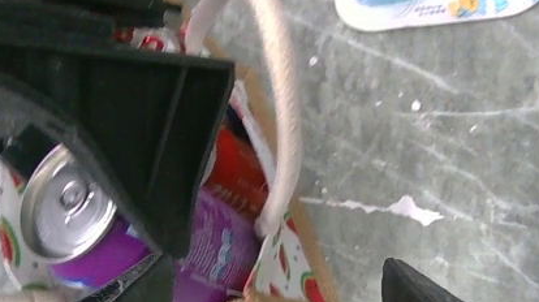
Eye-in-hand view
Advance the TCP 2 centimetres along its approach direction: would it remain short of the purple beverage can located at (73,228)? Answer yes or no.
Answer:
yes
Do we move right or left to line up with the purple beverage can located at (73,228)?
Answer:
Left, as far as I can tell.
